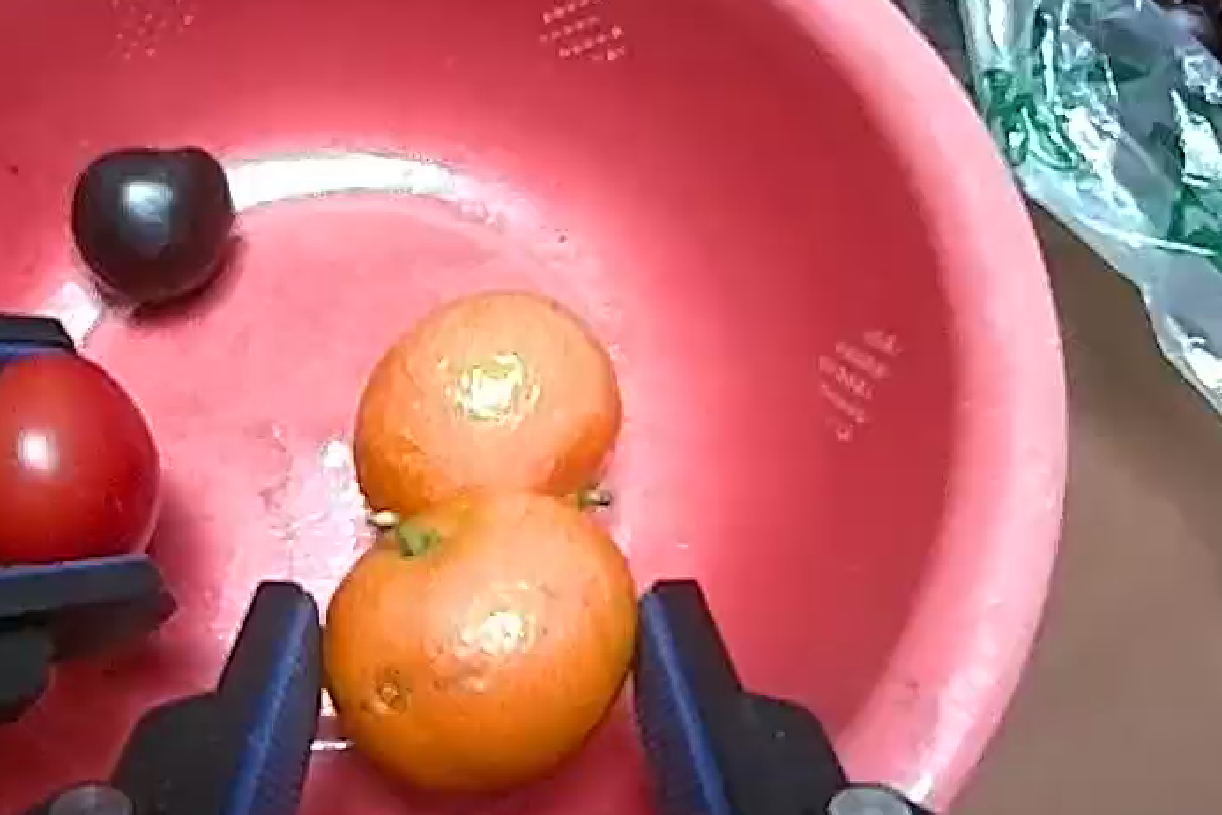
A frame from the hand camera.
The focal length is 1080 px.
<question>From the camera's point of view, which is nearer: the orange @ column 480, row 643 or the red bowl @ column 824, row 69?</question>
<answer>orange</answer>
<question>Estimate the camera's range to the red tomato @ column 52, row 461. (Unit: cm) Round it. Digits only.</question>
<answer>13</answer>
<question>Ignore everything else; how wide is the dark plum @ column 154, row 219? (Unit: cm) Round it. Digits only.</question>
<answer>3</answer>
